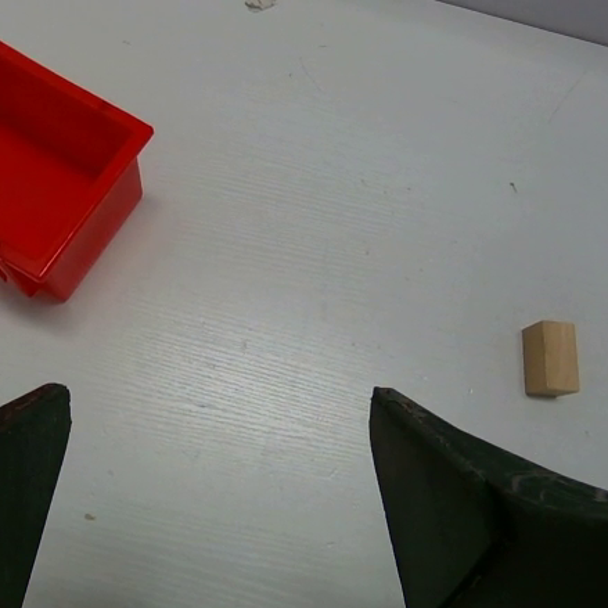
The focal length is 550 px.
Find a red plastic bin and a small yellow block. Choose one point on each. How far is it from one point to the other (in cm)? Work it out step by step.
Red plastic bin: pixel (2, 155), depth ≈ 40.5 cm
Small yellow block: pixel (549, 340), depth ≈ 38.0 cm
Difference across the image ≈ 41.9 cm
Depth difference = 40.5 - 38.0 = 2.5 cm
Straight-line distance = √(difference across the image² + depth difference²) = √(41.9² + 2.5²) = 42.0 cm
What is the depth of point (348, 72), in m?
0.453
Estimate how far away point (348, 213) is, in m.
0.419
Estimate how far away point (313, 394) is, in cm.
38.0
